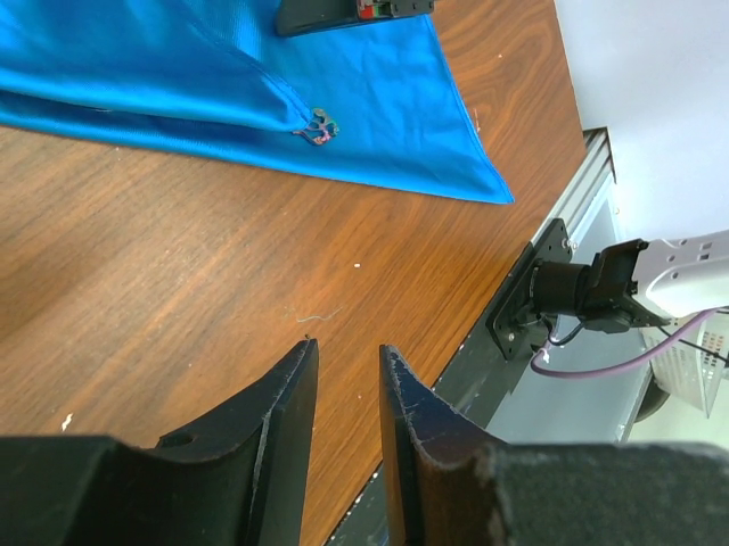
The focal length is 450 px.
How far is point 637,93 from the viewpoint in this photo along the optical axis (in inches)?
23.66

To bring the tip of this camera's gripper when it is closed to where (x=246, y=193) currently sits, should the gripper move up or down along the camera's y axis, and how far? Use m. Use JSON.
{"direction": "up", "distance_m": 0.078}

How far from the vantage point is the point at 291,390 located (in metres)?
0.10

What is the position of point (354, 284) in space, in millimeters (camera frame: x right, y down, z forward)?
(-14, 7, 359)

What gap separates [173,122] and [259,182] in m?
0.06

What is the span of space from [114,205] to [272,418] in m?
0.20

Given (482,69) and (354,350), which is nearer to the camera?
(354,350)

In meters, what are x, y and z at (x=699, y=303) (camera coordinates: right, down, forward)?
(0.287, 0.023, 0.384)

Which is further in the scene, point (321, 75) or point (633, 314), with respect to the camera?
point (633, 314)

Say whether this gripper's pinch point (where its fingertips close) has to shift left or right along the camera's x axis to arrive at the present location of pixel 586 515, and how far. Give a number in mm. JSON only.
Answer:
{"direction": "right", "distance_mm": 23}

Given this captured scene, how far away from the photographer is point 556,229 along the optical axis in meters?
0.58

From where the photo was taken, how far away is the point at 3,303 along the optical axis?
20.8 centimetres

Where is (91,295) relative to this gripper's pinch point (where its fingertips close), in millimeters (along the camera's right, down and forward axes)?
(-140, -15, 84)

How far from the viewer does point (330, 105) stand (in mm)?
323

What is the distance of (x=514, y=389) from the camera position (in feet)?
1.81

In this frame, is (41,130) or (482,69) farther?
(482,69)

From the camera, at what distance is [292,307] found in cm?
32.0

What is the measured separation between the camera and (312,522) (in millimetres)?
353

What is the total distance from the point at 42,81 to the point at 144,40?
0.06 meters

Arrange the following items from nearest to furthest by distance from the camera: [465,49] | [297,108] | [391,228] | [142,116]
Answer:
[142,116], [297,108], [391,228], [465,49]

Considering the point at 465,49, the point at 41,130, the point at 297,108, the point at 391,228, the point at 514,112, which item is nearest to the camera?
the point at 41,130

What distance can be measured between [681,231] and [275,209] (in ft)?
2.25

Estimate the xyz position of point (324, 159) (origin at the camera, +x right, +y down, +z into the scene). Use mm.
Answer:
(-35, -84, 320)

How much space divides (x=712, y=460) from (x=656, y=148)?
74.7 centimetres

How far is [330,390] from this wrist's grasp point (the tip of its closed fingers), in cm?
21.6

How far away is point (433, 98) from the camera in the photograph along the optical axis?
400 millimetres

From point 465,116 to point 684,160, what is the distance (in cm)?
40.5
